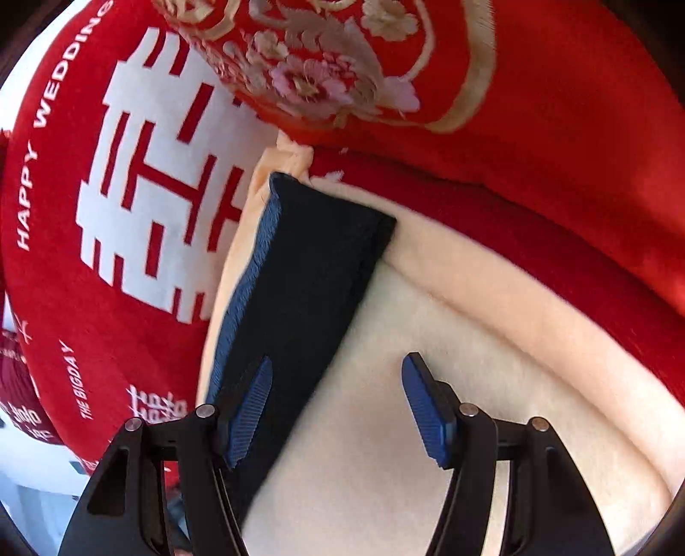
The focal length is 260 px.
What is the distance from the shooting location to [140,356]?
1.179ft

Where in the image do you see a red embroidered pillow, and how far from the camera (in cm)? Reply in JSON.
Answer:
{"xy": [385, 73], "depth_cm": 6.3}

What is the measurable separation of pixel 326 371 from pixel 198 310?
0.290 m

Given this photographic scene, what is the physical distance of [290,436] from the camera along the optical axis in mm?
194

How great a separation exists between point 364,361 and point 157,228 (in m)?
0.309

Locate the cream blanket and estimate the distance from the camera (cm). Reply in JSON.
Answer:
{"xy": [471, 342], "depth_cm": 10.5}

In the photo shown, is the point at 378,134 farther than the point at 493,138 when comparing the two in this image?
Yes

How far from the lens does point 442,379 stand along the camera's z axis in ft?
0.370

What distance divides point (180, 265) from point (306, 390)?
26.1 centimetres

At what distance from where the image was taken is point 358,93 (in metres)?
0.086

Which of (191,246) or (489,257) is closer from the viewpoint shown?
(489,257)

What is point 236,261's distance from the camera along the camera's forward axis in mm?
335

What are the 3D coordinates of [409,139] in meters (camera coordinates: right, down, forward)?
(0.034, -0.072, 0.106)

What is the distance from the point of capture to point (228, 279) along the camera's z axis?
0.347m

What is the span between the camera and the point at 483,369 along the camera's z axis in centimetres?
9.9

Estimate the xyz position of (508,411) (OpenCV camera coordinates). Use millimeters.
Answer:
(72, 50, 86)

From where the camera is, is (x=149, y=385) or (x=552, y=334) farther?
(x=149, y=385)

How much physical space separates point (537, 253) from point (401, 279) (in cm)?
7.3

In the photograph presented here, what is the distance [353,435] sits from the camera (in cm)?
14.6

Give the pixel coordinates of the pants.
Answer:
(308, 274)
